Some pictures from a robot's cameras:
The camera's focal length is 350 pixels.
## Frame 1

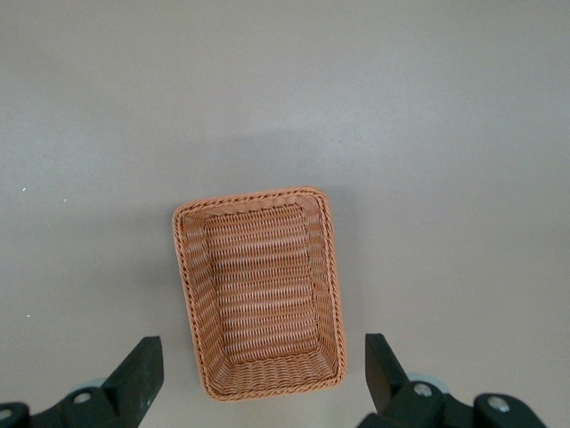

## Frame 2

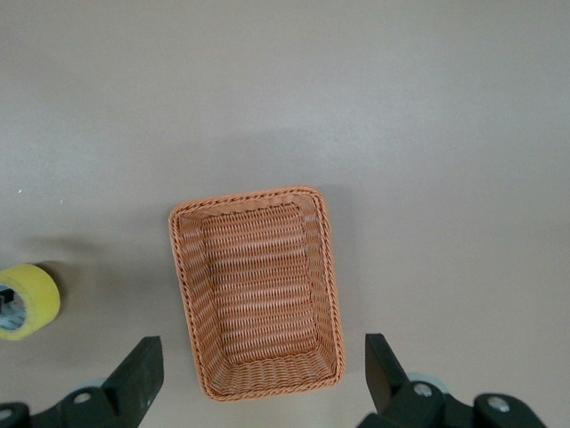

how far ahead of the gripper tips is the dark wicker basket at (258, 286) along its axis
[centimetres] About 41.9 centimeters
